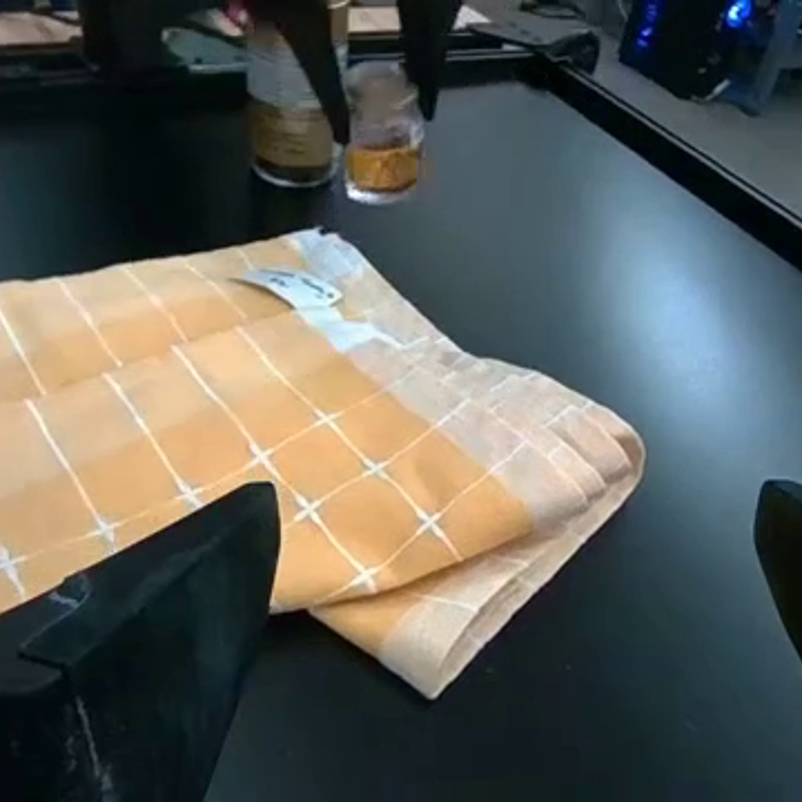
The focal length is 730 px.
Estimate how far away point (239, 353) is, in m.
0.32
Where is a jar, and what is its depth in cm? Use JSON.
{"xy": [388, 123], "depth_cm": 35.1}
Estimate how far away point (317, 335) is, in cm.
34.4
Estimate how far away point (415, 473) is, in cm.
28.0
